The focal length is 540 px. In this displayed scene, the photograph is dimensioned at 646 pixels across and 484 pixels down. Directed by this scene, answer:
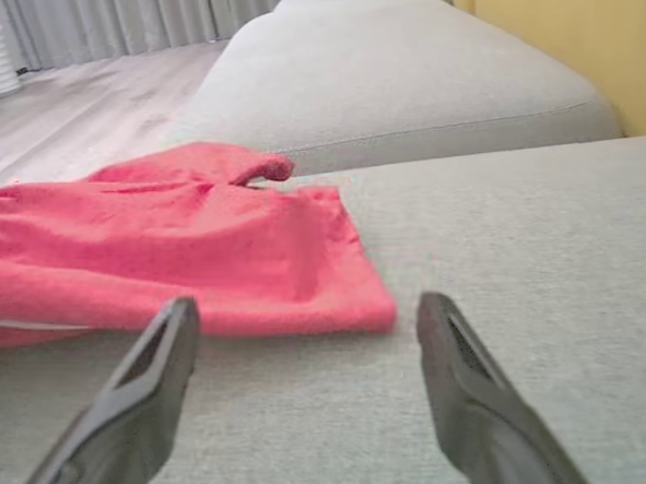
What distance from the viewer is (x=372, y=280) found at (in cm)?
25.5

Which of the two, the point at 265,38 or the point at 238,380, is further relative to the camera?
the point at 265,38

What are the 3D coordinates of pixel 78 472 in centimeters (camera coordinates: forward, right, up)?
(6.8, -3.2, -3.0)

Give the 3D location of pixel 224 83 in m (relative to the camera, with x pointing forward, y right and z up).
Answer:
(0.846, -0.154, 0.246)

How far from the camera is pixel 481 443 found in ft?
0.245

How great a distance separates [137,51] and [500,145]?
353.8 cm

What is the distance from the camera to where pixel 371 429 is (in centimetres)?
19.6

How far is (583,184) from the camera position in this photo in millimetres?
349

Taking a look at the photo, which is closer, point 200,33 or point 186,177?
point 186,177

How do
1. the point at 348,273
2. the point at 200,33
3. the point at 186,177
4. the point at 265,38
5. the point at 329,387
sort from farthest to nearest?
the point at 200,33, the point at 265,38, the point at 186,177, the point at 348,273, the point at 329,387

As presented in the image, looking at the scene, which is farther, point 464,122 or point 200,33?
point 200,33

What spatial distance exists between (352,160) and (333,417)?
460 millimetres

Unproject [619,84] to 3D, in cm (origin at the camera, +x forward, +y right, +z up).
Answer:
(66.3, 35.2, 18.7)

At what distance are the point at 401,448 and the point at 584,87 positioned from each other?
23.63 inches

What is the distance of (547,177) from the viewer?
365 mm

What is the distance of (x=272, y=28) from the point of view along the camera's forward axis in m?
1.202

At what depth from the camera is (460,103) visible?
0.646 meters

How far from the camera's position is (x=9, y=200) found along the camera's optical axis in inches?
10.27

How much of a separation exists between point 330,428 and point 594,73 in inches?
27.90

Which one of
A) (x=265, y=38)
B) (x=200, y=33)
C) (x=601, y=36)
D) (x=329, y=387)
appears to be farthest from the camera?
(x=200, y=33)

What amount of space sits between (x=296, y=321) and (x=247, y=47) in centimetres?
96.7

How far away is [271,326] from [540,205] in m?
0.190

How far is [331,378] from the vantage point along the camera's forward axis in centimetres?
21.8
